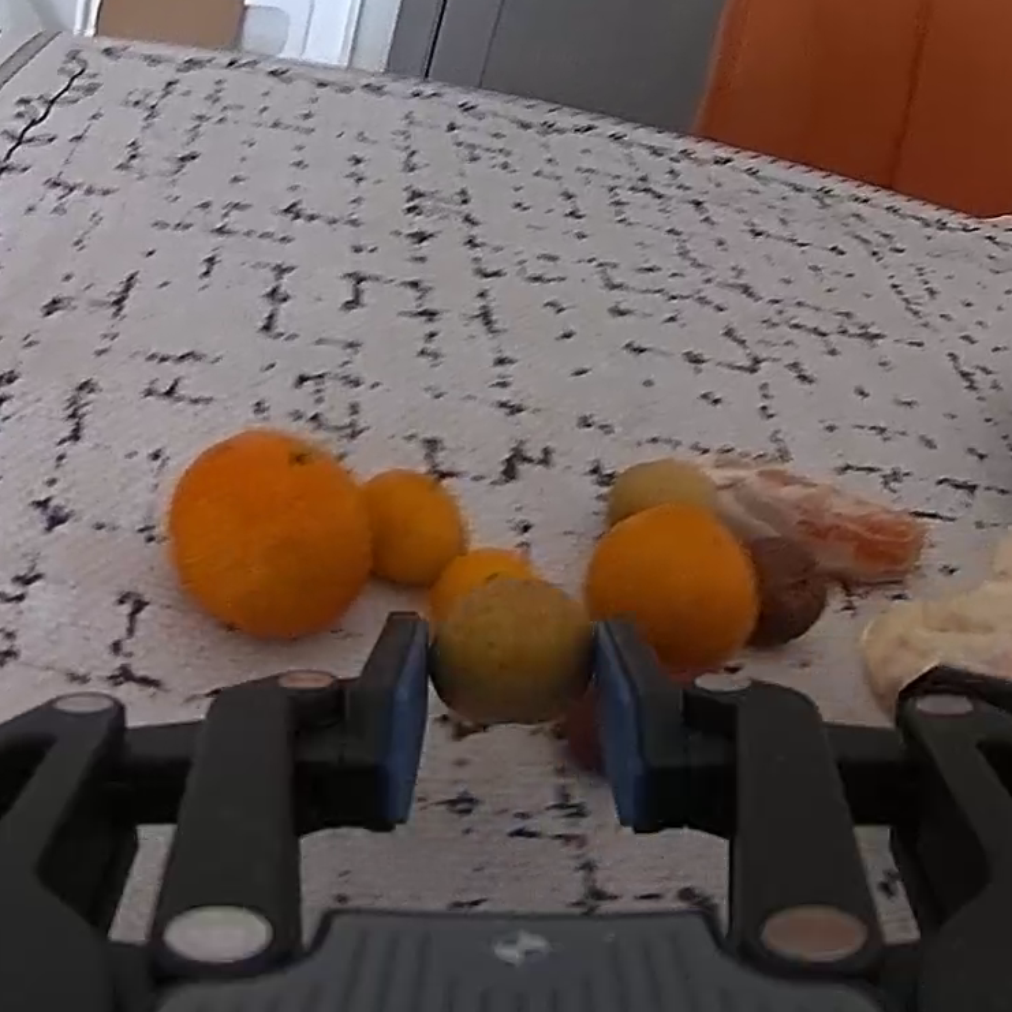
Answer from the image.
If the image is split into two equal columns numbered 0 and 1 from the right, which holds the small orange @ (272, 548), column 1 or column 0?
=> column 1
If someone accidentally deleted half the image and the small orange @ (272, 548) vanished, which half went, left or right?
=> left
